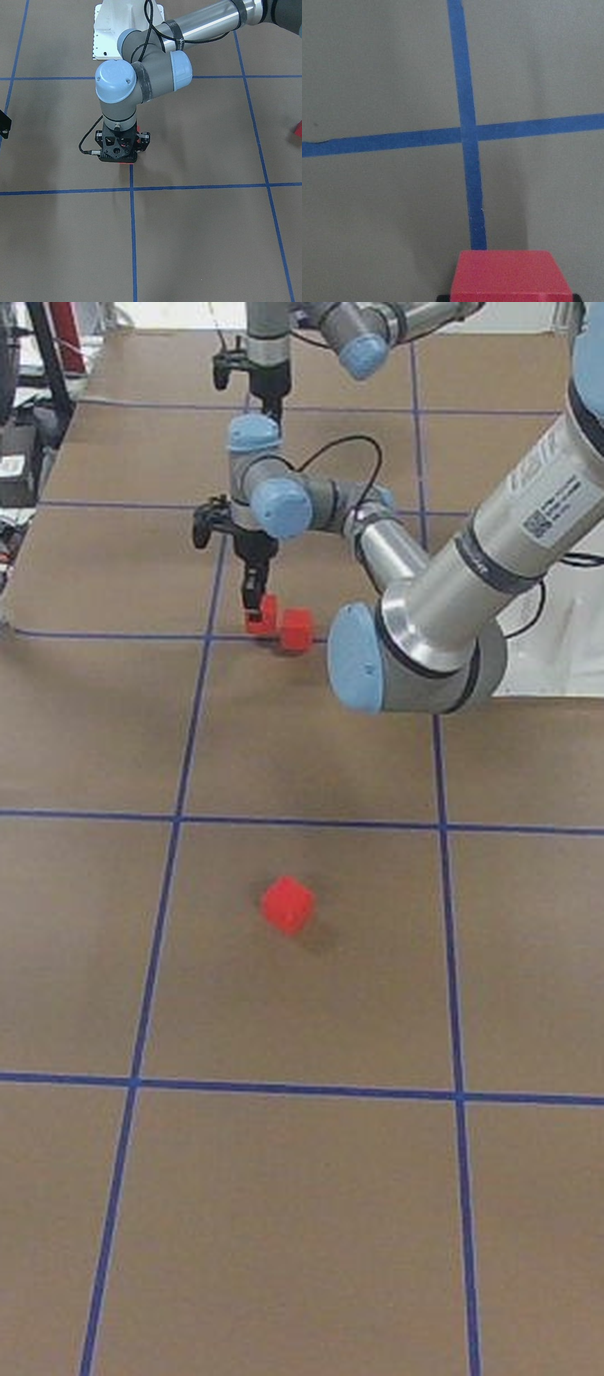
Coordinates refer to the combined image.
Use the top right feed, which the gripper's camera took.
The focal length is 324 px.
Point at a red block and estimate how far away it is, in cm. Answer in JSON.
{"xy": [507, 275], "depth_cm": 14.9}
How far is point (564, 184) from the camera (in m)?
0.204
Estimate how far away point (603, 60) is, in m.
0.204
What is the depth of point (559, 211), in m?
0.203
